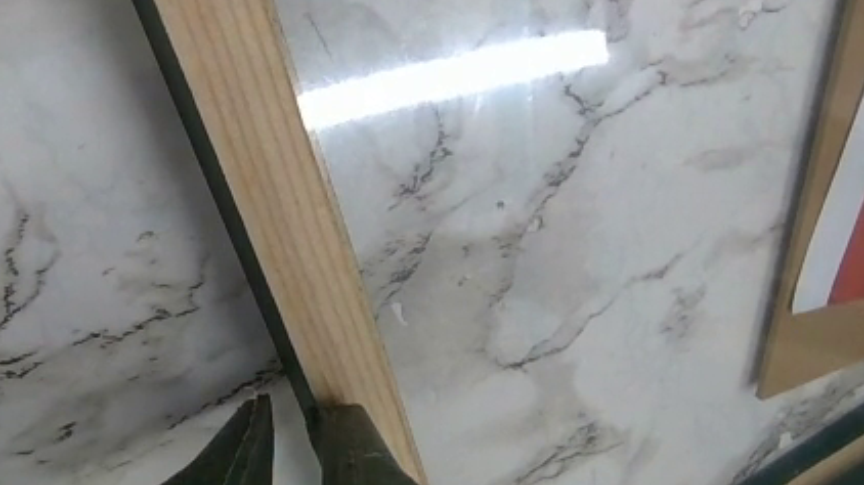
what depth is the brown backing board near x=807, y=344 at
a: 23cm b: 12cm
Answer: a
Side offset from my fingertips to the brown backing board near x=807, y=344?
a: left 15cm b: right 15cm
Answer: b
